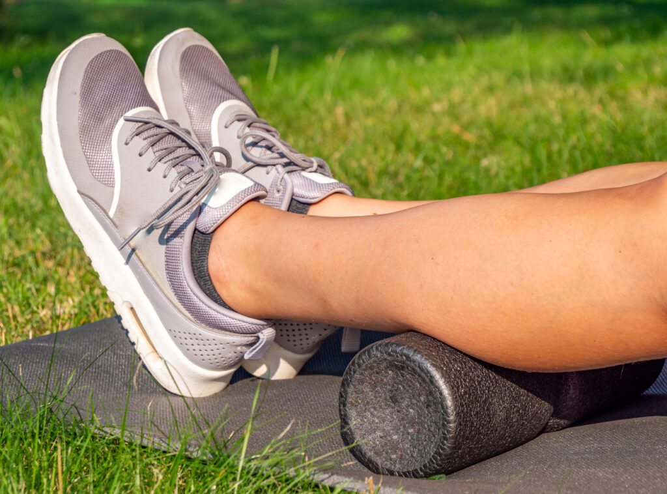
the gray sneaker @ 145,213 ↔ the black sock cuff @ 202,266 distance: 0.064 m
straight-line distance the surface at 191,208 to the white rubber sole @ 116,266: 0.082 m
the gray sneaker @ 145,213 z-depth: 0.708 m
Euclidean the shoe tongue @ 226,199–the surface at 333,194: 0.093 m
